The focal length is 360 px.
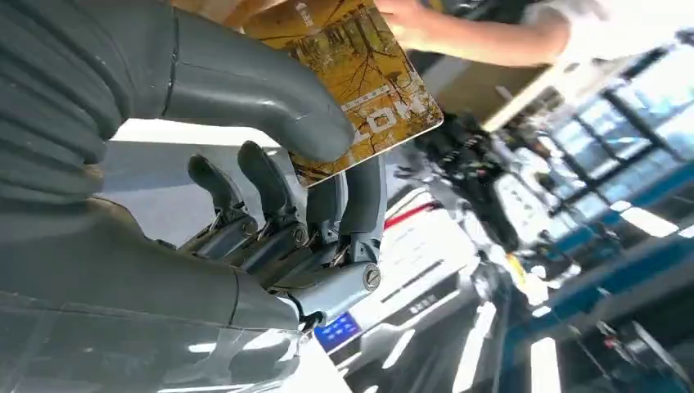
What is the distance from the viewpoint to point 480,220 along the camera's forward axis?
1.91 meters

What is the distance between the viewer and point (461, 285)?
25.415 ft

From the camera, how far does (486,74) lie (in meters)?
2.73

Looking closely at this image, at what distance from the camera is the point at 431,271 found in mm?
8025

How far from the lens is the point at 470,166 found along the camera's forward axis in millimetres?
2025

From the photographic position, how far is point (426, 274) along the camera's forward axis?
807.4 centimetres

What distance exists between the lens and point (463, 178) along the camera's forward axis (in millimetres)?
2014

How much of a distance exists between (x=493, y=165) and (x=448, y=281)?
6.28m

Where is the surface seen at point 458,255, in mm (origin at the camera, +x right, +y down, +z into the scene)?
(2441, 1246, 7772)

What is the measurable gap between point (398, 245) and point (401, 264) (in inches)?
17.53

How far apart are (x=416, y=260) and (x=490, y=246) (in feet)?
21.38

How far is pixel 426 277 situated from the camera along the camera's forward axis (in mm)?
8075

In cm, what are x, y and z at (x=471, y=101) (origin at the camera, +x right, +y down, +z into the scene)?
(97.5, -77.0, 277.3)
